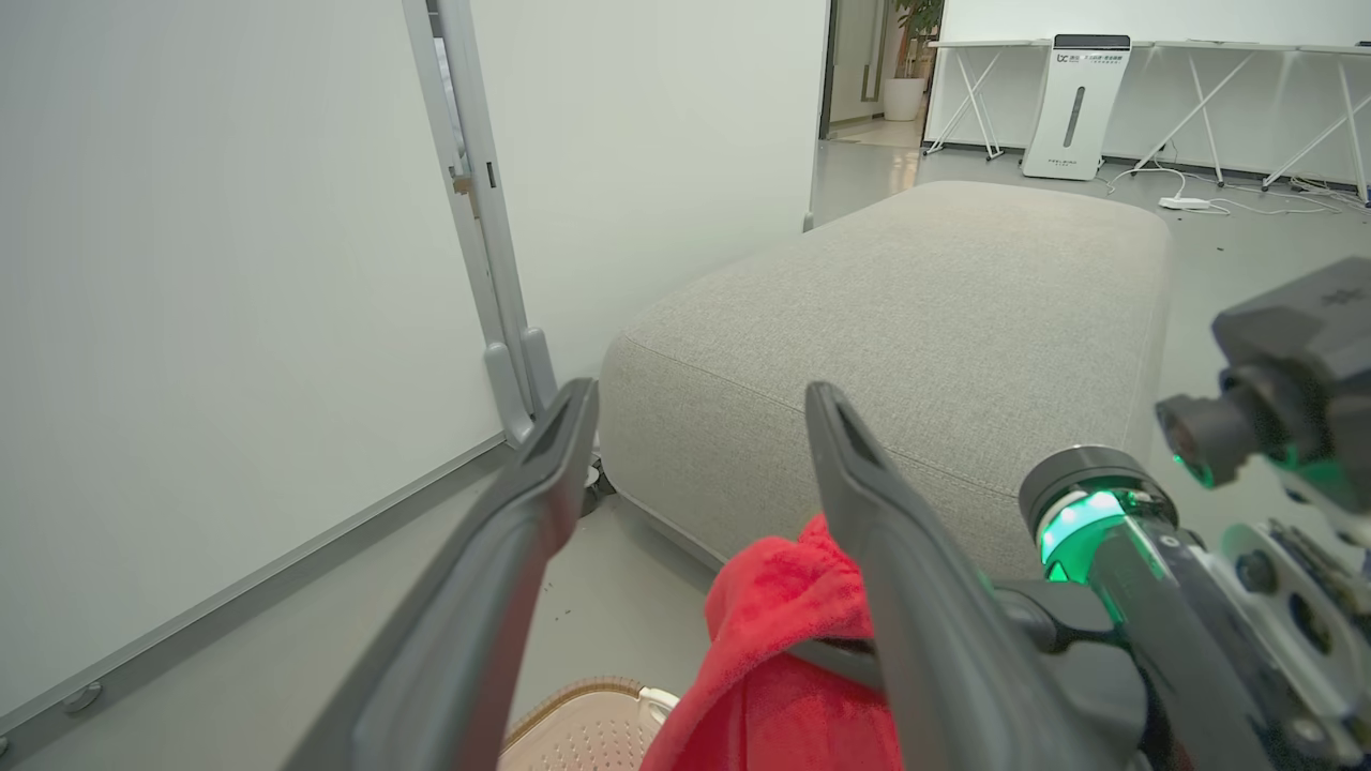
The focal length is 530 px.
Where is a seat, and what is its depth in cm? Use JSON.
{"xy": [910, 312], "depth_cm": 56.6}
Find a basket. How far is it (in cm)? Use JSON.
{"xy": [589, 735], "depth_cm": 45.8}
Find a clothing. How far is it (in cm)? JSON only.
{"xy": [771, 633], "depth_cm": 10.8}
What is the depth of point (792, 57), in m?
1.189
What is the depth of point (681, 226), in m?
1.068
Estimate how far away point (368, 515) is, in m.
0.736
